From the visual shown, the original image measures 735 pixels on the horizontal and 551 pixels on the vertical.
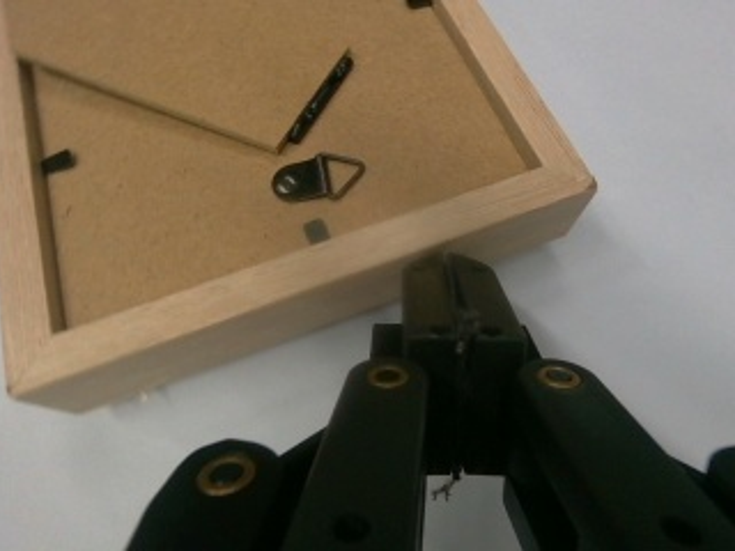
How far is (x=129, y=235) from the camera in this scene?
0.122 m

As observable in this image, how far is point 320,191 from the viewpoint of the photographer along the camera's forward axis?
101mm

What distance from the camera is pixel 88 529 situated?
10.9cm

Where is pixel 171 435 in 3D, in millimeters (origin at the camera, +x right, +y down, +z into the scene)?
(-45, 36, 116)

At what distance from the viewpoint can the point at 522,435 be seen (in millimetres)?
69

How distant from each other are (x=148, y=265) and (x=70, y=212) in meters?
0.028

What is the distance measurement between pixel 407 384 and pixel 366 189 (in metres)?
0.046

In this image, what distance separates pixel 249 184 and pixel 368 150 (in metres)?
0.027

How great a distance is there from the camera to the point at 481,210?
0.297 feet

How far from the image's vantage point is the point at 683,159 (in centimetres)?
14.0

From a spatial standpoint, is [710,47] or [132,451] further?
[710,47]

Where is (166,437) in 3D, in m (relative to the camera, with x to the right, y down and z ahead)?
(-0.046, 0.037, 0.116)

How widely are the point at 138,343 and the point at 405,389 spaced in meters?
0.053

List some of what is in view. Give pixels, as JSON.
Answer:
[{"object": "small metal hanger", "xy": [315, 177]}]

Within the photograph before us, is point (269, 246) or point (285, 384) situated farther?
point (285, 384)

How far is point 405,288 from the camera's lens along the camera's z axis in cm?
8.5

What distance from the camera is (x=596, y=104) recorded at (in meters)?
0.149

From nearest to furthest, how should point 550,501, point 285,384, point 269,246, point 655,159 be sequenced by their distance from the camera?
point 550,501, point 269,246, point 285,384, point 655,159
